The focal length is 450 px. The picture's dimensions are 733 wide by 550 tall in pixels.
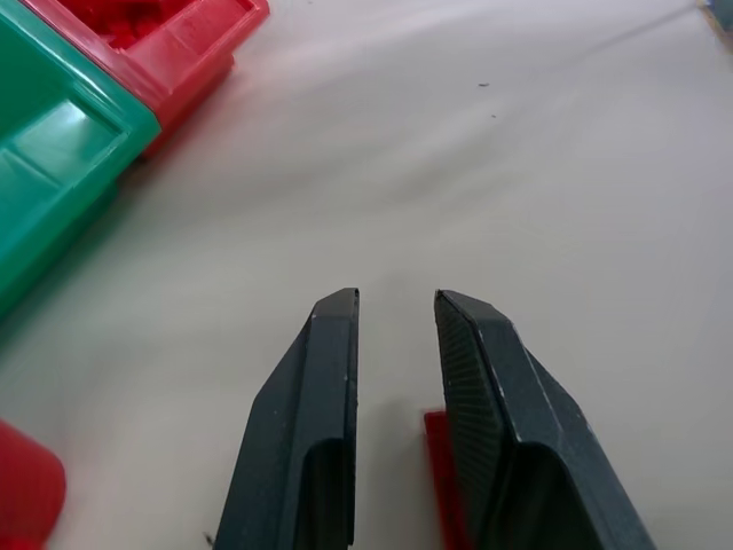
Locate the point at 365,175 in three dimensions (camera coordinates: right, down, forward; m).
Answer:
(0.000, -0.037, 0.167)

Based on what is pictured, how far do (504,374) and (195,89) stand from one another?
7.44 inches

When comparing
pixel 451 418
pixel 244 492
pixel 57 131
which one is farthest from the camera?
pixel 57 131

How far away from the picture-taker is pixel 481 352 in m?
0.069

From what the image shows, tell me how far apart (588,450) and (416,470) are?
3.7 centimetres

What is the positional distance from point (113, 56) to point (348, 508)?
0.607ft

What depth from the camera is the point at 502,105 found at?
18.9cm

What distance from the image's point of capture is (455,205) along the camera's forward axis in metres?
0.150

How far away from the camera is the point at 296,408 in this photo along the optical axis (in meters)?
0.064

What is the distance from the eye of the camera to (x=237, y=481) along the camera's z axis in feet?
0.189

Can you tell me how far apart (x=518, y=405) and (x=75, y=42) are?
193mm

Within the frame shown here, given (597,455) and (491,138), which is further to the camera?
(491,138)

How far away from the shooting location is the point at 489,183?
15.6 cm

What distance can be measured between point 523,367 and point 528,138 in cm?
12.9

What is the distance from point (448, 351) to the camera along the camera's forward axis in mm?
84

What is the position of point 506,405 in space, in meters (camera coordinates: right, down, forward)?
(0.019, 0.018, 0.061)

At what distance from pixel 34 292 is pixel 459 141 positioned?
6.33 inches

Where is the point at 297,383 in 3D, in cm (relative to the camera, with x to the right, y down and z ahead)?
(-1.0, 1.6, 6.7)

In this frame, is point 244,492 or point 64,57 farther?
point 64,57

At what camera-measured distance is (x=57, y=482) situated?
0.105 metres

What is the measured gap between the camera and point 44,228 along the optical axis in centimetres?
13.6

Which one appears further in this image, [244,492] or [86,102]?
[86,102]

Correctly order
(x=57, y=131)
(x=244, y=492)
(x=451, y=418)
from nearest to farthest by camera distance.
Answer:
(x=244, y=492)
(x=451, y=418)
(x=57, y=131)
